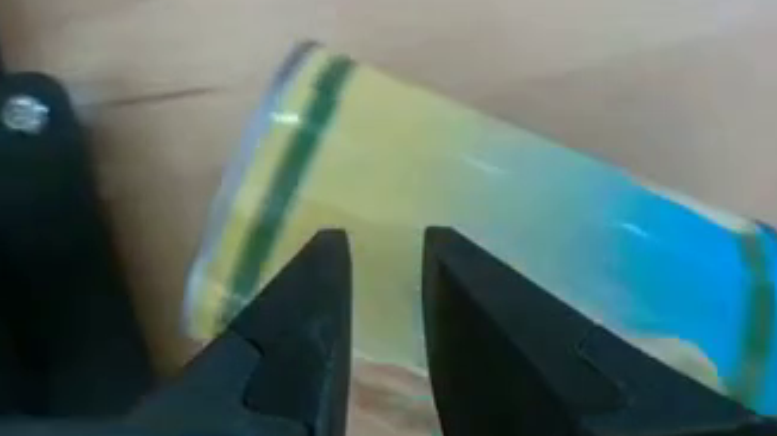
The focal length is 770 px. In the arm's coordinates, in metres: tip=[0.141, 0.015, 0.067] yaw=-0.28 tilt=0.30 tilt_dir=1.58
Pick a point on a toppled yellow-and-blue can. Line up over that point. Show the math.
Toppled yellow-and-blue can: pixel (513, 201)
Going straight down, the gripper lands at: (375, 227)
Offset right in the image ≈ 0.025 m
Offset up in the image ≈ 0.005 m
Image right, in the arm's axes = (cos(yaw), sin(yaw)) = (cos(-0.28), sin(-0.28)) = (0.961, -0.276)
Image up, in the arm's axes = (-sin(yaw), cos(yaw)) = (0.276, 0.961)
Move = offset right × image right + offset up × image up = 0.025 × (0.961, -0.276) + 0.005 × (0.276, 0.961) = (0.025, -0.002) m
Target = tip + move = (0.141, 0.015) + (0.025, -0.002) = (0.166, 0.013) m
Length of the move = √(0.025² + (-0.002)²) = 0.025 m
Lined up before the move (within 0.02 m)? 0.025 ≥ 0.02, so no
